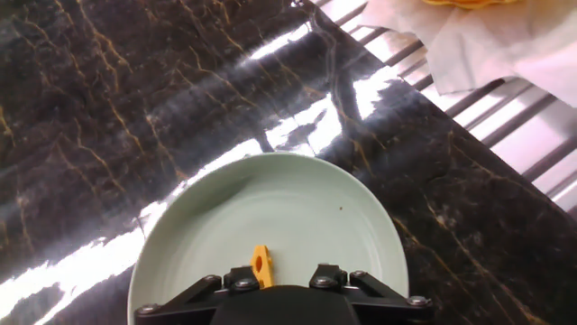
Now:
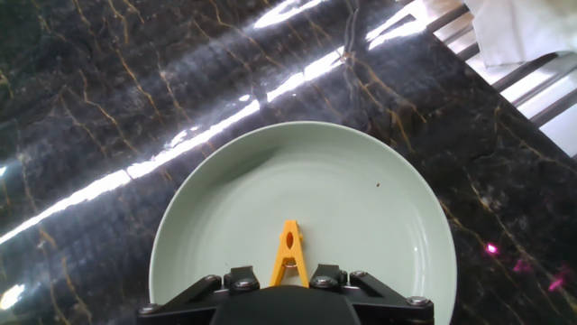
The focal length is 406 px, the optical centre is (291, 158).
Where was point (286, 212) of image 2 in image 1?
[257, 239]
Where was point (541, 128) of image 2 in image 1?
[492, 148]
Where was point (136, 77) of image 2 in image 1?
[125, 122]
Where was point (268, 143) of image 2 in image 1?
[239, 175]
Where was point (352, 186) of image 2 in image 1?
[317, 211]
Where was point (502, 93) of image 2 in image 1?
[455, 118]
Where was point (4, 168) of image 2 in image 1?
[5, 211]
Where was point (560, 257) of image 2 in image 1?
[512, 269]
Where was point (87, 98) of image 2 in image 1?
[80, 144]
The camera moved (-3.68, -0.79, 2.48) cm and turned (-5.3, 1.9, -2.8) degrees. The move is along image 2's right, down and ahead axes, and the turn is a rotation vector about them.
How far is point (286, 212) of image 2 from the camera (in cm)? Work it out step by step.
Match in image 1: (257, 239)
Lens distortion: small
Corrected for the turn = (257, 239) rotated by (5.3, -1.9, 2.8) degrees = (241, 199)
Parallax in x = 241 - 286 = -45 px
Pixels from centre = 241 - 291 = -50 px
Depth = (focal length * move right - pixels from centre * move ahead) / parallax = (406 * (-3.68) - (-50) * 2.48) / (-45) = (-1494.08 - (-124)) / (-45) = -1370.08 / (-45) = 30.4 cm
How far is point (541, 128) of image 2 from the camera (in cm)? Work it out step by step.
Match in image 1: (492, 148)
Lens distortion: small
Corrected for the turn = (492, 148) rotated by (5.3, -1.9, 2.8) degrees = (478, 120)
Parallax in x = 478 - 541 = -63 px
Pixels from centre = 478 - 291 = 187 px
Depth = (focal length * move right - pixels from centre * move ahead) / parallax = (406 * (-3.68) - 187 * 2.48) / (-63) = (-1494.08 - 463.76) / (-63) = -1957.84 / (-63) = 31.1 cm
